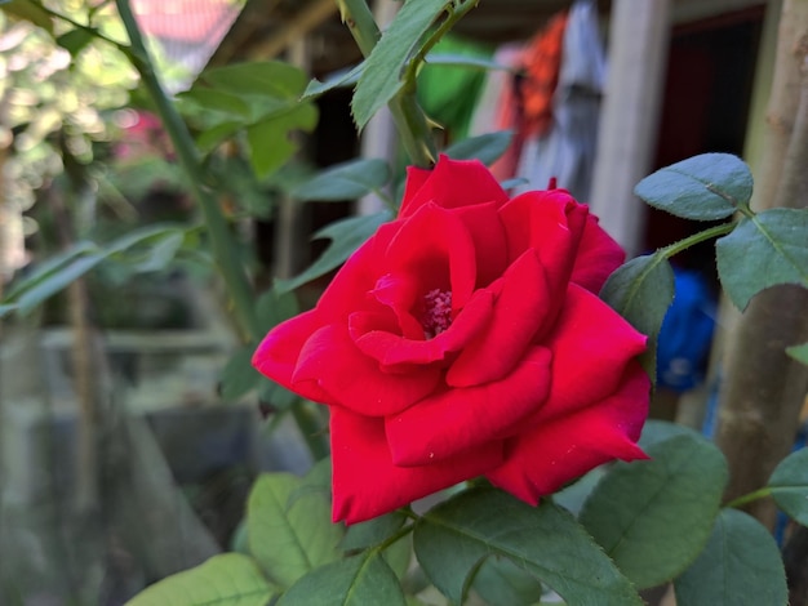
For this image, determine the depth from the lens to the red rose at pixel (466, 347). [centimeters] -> 24.9
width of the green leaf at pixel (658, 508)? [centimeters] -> 3.2
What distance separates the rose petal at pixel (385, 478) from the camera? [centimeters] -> 25.2
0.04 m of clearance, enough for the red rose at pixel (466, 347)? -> no
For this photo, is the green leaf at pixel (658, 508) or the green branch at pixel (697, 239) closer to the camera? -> green branch
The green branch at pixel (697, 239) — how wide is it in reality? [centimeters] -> 0.2
